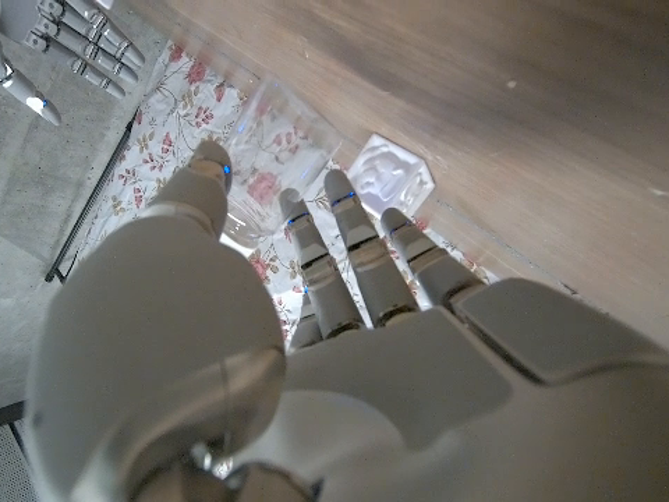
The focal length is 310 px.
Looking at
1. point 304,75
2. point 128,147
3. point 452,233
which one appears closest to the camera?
point 304,75

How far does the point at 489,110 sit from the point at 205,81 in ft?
2.75

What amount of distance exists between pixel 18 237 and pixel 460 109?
1220mm

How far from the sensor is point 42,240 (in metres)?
0.88

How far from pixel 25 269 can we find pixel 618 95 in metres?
1.35

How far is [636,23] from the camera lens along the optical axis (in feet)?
0.25

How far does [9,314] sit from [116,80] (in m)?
1.08

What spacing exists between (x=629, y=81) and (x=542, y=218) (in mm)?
128

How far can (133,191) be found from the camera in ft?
2.76

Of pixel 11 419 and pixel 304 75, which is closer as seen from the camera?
pixel 304 75

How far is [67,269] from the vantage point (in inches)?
37.10

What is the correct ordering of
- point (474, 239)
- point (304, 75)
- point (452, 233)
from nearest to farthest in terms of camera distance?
point (304, 75) → point (474, 239) → point (452, 233)

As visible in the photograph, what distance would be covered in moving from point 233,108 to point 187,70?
0.600ft

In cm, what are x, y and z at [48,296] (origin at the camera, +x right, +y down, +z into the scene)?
(-105.7, 15.3, 100.0)

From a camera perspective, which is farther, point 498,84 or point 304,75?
point 304,75

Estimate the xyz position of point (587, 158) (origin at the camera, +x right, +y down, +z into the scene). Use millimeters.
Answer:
(89, -30, 126)

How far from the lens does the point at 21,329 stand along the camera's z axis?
0.99 metres

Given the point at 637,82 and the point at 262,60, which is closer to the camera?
the point at 637,82

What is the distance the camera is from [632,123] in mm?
100

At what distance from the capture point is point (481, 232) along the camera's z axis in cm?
34.8

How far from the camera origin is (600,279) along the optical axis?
0.776 ft

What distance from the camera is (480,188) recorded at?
232 mm

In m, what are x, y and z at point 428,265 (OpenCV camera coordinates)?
(0.033, 0.005, 0.117)
